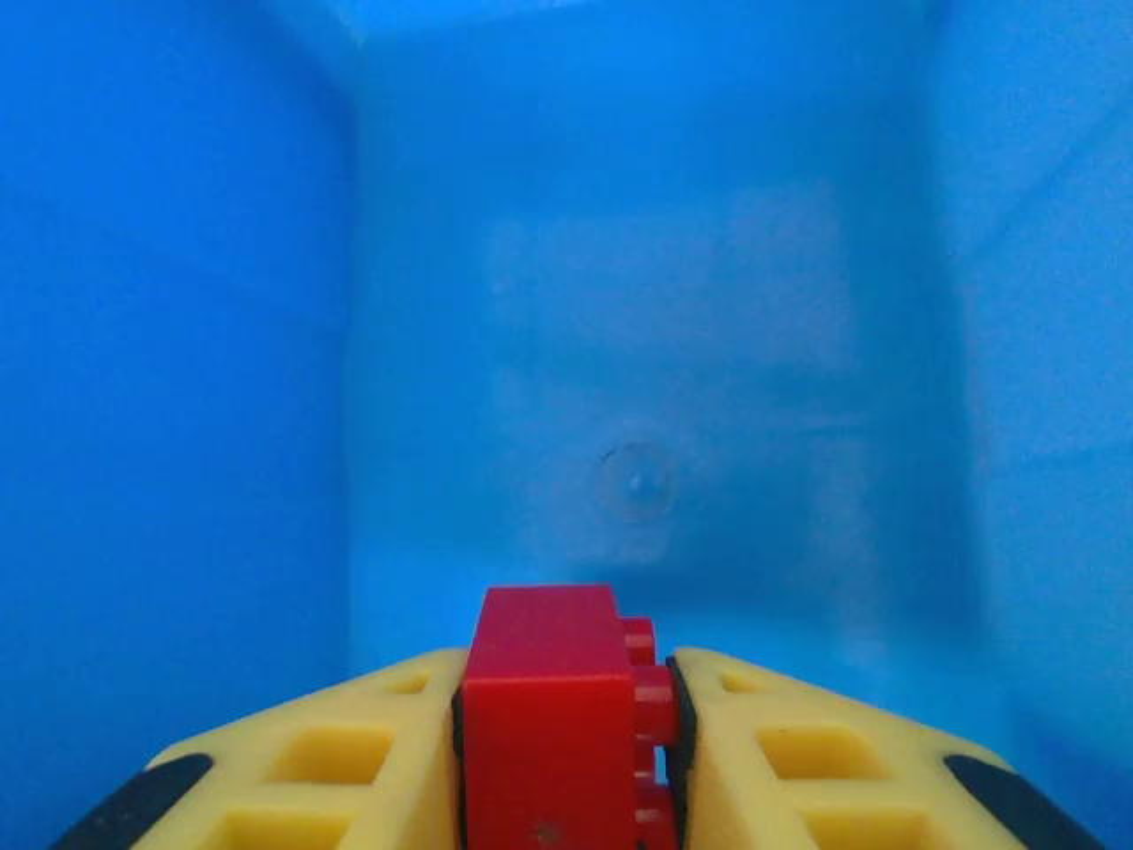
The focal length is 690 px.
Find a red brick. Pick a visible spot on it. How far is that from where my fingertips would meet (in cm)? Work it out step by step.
Where the fingertips would meet: pixel (576, 679), depth ≈ 9.3 cm
Red brick: pixel (549, 710), depth ≈ 7.4 cm
Ahead = object depth - fingertip depth = 7.4 - 9.3 = -1.9 cm
Right of the fingertips ≈ -0.3 cm
Down from the fingertips ≈ -0.4 cm
Straight-line distance = √(ahead² + right² + down²) = √((-1.9)² + (-0.3)² + (-0.4)²) = 2.0 cm
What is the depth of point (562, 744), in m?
0.074
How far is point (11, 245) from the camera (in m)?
0.088
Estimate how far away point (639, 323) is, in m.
0.146
